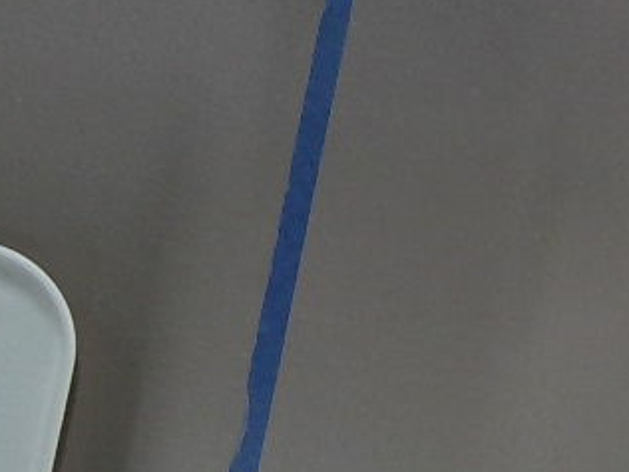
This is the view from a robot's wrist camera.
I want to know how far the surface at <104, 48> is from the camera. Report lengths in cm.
Approximately 32.4 centimeters.
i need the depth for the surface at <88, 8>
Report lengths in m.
Approximately 0.324 meters.
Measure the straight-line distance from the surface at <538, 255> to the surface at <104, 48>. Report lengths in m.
Approximately 0.170 meters.
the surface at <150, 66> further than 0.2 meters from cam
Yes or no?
Yes.
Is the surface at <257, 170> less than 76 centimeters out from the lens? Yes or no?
Yes.
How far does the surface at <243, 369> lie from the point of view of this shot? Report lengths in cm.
Approximately 32.4 centimeters.
